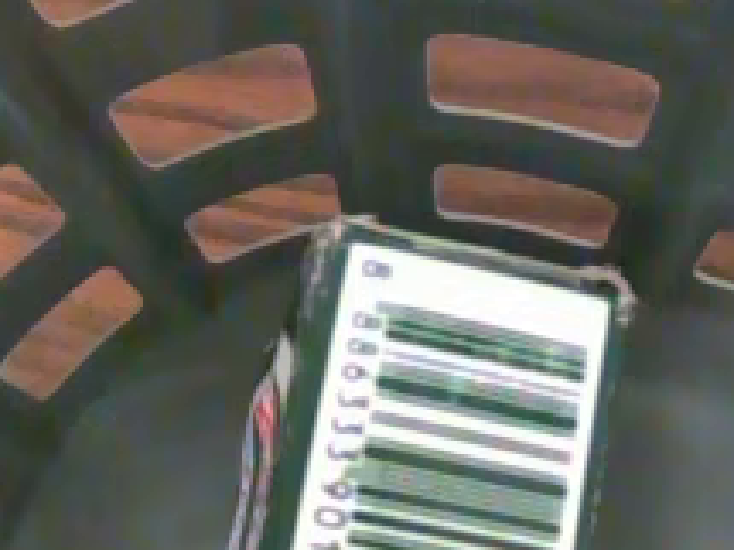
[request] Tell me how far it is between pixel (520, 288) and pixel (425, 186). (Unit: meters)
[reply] The distance separating pixel (520, 288) and pixel (425, 186) is roughly 0.041 meters.
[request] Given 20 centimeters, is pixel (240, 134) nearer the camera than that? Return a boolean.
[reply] true
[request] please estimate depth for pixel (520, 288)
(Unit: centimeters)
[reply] Pixel (520, 288) lies at roughly 8.1 centimeters from the camera.
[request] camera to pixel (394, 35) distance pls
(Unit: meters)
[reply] The camera is separated from pixel (394, 35) by 0.095 meters.
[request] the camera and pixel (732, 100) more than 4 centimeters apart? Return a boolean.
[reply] true
